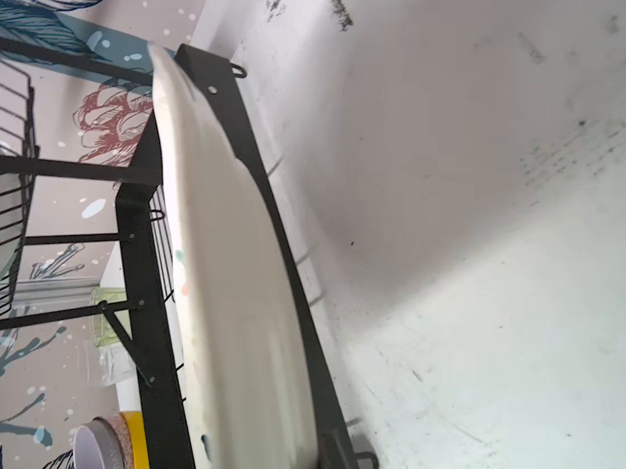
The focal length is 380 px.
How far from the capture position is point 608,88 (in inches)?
7.12

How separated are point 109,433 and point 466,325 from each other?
0.517 meters

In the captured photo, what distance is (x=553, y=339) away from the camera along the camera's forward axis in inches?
7.81

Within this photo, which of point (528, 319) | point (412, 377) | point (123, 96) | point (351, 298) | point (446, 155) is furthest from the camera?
point (123, 96)

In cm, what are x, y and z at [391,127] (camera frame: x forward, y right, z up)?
(26.5, 5.3, 6.9)

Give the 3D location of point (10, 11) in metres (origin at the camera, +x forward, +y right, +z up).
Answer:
(0.440, -0.369, 0.255)

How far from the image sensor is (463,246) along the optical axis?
0.757ft

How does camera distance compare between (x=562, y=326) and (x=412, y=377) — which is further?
(x=412, y=377)

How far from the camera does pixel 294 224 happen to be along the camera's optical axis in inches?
13.66

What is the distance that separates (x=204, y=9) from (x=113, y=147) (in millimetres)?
302

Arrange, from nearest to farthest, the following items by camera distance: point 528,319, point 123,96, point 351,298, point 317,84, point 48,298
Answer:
point 528,319
point 351,298
point 317,84
point 123,96
point 48,298

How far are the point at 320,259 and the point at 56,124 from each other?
0.518m

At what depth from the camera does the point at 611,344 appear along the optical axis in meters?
0.182

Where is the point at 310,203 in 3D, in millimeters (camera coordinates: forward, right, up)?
(330, -3, 25)

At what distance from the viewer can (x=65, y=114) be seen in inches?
22.44

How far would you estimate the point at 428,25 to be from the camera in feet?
0.804

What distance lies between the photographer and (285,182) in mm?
356

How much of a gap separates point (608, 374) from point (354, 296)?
6.05 inches

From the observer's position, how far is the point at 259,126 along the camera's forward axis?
38.8 cm

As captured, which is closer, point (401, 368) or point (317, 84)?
point (401, 368)

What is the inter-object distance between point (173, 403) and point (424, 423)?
33.9cm

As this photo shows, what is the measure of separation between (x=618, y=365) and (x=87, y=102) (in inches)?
26.50

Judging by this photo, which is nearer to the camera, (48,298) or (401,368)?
(401,368)
